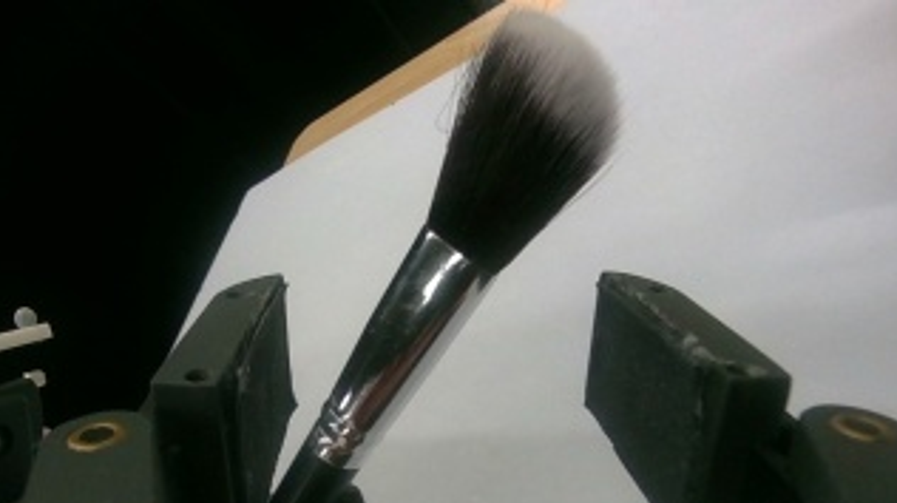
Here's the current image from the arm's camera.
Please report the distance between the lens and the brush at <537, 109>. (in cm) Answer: 9.0 centimetres.
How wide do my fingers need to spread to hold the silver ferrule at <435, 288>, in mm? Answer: 13 millimetres.
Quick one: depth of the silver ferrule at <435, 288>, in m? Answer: 0.104 metres.
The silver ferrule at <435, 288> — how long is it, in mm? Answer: 46 millimetres.
